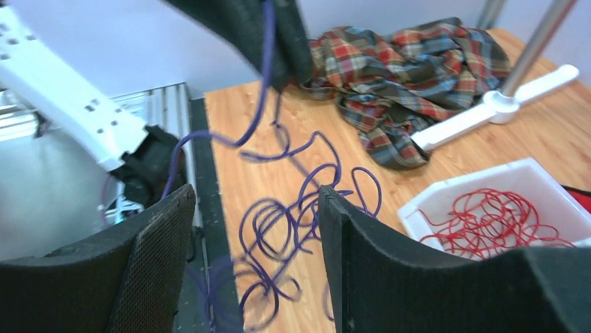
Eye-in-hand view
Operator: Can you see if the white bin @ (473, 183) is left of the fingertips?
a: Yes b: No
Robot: b: No
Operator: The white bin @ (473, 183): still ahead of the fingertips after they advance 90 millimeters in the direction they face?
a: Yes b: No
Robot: a: Yes
